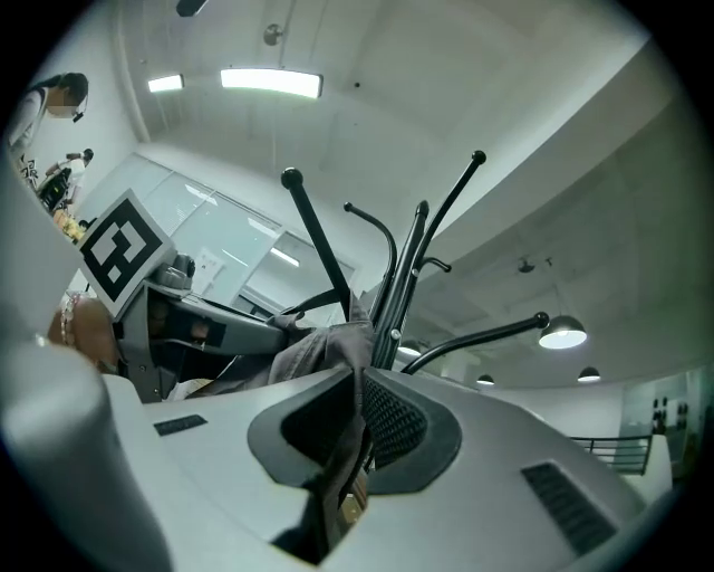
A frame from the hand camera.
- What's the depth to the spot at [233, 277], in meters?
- 1.39 meters
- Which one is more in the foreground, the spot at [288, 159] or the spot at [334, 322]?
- the spot at [334, 322]
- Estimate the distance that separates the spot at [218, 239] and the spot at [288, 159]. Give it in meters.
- 1.38 meters
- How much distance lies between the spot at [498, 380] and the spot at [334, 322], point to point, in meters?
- 5.53 meters
